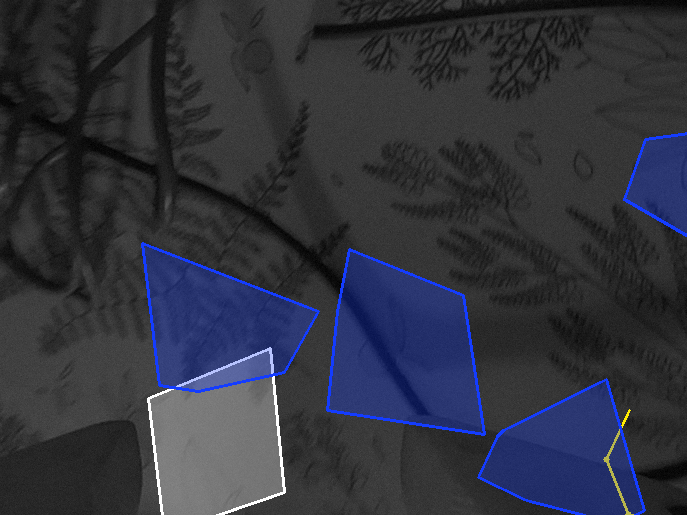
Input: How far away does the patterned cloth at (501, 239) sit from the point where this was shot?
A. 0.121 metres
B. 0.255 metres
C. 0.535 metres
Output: A
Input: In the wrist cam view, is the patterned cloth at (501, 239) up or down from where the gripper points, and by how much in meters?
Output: 0.017 metres up
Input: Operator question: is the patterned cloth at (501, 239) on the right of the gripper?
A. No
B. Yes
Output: B
